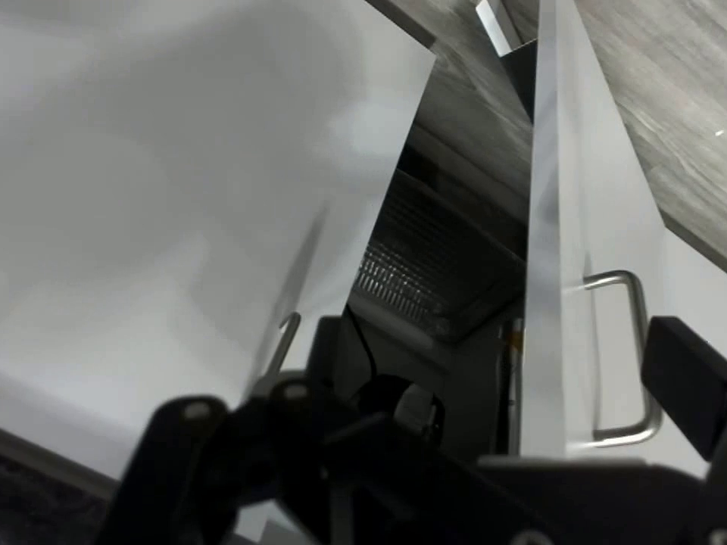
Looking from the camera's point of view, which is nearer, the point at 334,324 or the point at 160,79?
the point at 334,324

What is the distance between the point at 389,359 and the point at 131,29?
0.820 meters

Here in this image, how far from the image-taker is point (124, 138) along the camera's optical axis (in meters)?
0.435

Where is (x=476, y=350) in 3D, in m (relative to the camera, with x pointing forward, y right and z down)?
(1.170, 0.241, 0.167)

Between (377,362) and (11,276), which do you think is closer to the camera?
(11,276)

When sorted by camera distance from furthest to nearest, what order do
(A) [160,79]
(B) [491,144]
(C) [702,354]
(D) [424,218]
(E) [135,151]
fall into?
(D) [424,218], (B) [491,144], (A) [160,79], (E) [135,151], (C) [702,354]

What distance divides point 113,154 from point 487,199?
2.555 ft

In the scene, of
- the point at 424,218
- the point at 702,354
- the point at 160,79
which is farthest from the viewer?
the point at 424,218

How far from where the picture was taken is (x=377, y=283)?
1237 millimetres

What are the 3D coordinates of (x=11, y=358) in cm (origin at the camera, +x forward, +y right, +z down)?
(31.1, -19.0, 4.7)

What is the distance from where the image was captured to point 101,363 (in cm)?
33.4

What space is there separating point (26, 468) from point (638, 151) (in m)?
0.958

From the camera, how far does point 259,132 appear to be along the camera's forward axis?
0.521m

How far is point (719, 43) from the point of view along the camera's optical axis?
790 mm

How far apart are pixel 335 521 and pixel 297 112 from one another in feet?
1.696

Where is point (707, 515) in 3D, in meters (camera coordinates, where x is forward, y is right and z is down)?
(0.072, 0.046, 0.032)

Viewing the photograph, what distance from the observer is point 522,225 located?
109.2 cm

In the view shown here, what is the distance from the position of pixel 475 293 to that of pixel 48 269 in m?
0.971

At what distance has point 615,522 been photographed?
81mm

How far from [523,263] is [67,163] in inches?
36.00

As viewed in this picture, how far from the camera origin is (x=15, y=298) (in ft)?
1.080

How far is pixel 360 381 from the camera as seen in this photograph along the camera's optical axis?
1.091m

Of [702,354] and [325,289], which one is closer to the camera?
[702,354]
